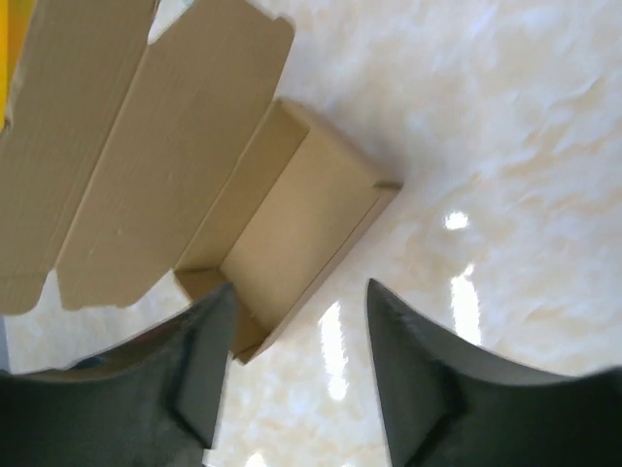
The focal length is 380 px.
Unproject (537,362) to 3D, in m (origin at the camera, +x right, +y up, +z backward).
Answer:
(0.142, -0.079, -0.236)

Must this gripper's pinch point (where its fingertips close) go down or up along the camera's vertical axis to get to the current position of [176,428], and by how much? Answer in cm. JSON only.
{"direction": "down", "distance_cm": 2.0}

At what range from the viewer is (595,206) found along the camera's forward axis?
0.215m

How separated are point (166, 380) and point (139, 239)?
22.7 centimetres

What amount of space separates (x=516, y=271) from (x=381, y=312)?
15.8 centimetres

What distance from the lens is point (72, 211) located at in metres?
0.225

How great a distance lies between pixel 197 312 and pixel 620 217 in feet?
0.759

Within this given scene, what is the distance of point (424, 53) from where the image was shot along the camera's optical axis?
257mm

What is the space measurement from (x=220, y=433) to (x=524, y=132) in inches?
14.97

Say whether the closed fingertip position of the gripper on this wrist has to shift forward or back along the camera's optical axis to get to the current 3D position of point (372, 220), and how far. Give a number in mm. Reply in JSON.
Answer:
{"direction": "forward", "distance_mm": 132}

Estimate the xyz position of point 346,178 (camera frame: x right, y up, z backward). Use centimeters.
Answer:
(2.7, 4.5, -29.4)

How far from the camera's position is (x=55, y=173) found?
0.202 metres

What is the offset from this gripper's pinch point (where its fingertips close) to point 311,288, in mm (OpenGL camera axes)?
(4, -21, -158)

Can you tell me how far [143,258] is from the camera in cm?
29.6

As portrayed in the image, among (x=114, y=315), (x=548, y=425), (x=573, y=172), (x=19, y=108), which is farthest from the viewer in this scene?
(x=114, y=315)

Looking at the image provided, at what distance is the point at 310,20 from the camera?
0.299 meters

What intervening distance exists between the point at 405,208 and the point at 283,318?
134 millimetres

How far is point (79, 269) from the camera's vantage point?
0.261 metres

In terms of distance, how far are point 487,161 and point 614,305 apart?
4.30 inches

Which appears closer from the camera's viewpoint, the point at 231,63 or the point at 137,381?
the point at 137,381

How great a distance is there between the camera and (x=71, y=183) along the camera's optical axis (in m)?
0.211

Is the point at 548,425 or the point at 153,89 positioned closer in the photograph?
the point at 548,425

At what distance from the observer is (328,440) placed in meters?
0.321

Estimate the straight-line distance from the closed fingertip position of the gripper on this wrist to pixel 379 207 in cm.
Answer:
14.0

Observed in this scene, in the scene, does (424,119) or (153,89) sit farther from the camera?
(424,119)

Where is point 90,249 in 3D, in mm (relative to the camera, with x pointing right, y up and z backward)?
(-148, -9, -255)

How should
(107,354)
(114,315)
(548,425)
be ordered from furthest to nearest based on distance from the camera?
(114,315), (107,354), (548,425)
